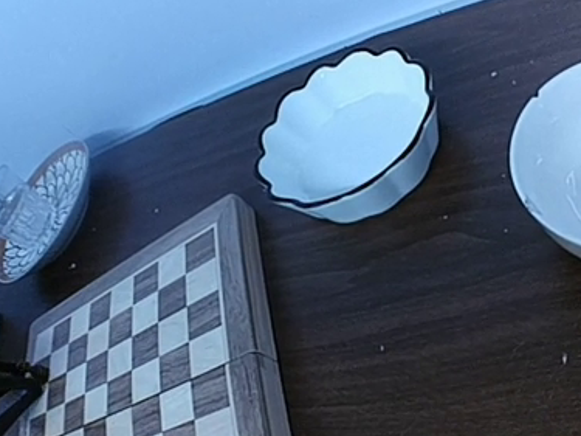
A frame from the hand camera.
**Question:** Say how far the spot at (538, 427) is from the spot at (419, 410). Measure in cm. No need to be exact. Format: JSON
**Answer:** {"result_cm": 7}

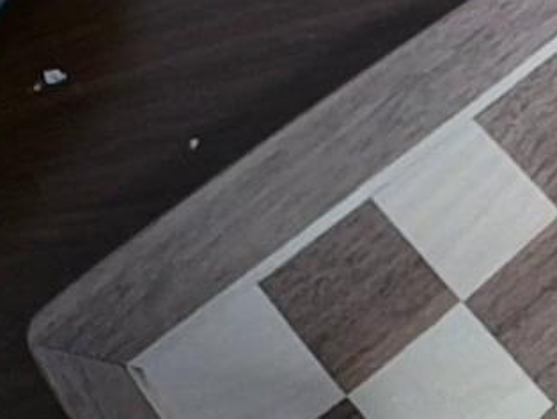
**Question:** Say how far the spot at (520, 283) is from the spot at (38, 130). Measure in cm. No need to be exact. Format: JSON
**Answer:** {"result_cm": 14}

